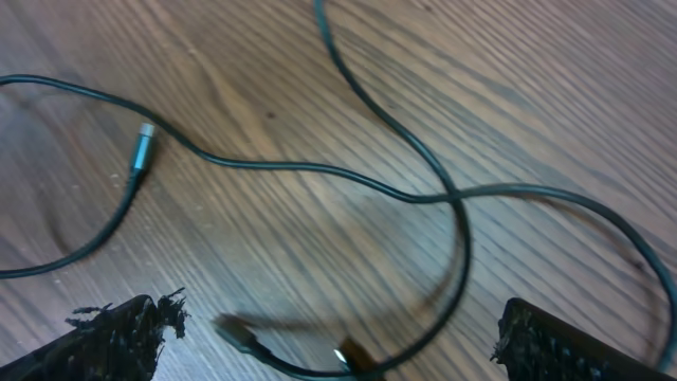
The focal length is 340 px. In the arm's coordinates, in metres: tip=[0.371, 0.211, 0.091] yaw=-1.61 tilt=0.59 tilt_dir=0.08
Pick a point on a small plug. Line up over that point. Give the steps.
Small plug: pixel (144, 142)
Where the gripper would land: (350, 278)
Gap right in the picture ~ -0.125 m
Gap up in the picture ~ 0.080 m
Picture right, in the arm's axes = (cos(yaw), sin(yaw)) = (cos(-1.61), sin(-1.61)) = (-0.039, -0.999)
Picture up, in the arm's axes = (-sin(yaw), cos(yaw)) = (0.999, -0.039)
Move = gap right * picture right + gap up * picture up = -0.125 * (-0.039, -0.999) + 0.080 * (0.999, -0.039) = (0.085, 0.122) m
New position = tip + move = (0.371, 0.211) + (0.085, 0.122) = (0.456, 0.333) m
Length of the move = sqrt(0.085**2 + 0.122**2) = 0.149 m
Already lined up (within 0.02 m)? 0.149 >= 0.02, so no
